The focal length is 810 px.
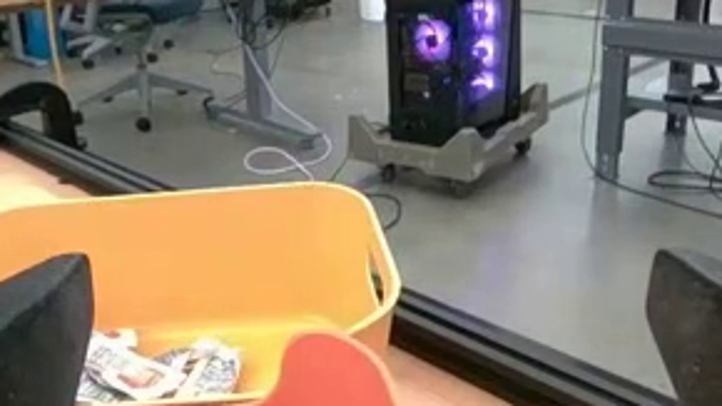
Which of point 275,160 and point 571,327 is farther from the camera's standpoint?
point 275,160

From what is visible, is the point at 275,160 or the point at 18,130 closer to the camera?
the point at 18,130

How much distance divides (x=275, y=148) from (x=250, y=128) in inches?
6.91

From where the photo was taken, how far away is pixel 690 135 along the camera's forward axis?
265.3cm

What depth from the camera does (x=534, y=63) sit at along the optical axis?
10.738 ft

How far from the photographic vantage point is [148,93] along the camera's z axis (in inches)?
127.95

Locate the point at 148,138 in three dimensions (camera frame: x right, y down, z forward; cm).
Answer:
(-80.0, -24.2, 294.6)

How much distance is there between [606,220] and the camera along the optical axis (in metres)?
2.140

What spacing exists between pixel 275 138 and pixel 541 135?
924 mm

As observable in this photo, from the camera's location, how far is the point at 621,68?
2154 millimetres

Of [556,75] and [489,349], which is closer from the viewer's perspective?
[489,349]

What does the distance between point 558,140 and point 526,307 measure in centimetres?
106.8

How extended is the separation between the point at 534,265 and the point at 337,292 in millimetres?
1565

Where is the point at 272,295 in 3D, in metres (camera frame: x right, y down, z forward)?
(-0.050, 0.051, 0.451)

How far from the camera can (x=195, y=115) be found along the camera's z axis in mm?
3193

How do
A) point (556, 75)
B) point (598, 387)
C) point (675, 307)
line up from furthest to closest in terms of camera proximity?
point (556, 75) → point (598, 387) → point (675, 307)

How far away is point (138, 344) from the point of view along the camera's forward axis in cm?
43.2

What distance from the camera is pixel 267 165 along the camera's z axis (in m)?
2.655

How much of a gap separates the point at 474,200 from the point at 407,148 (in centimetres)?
24.4

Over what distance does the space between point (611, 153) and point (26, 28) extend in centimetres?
228.3

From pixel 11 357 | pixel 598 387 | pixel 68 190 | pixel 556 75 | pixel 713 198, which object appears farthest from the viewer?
pixel 556 75

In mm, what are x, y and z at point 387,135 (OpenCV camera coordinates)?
(73, -205, 2433)

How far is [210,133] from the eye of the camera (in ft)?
9.767
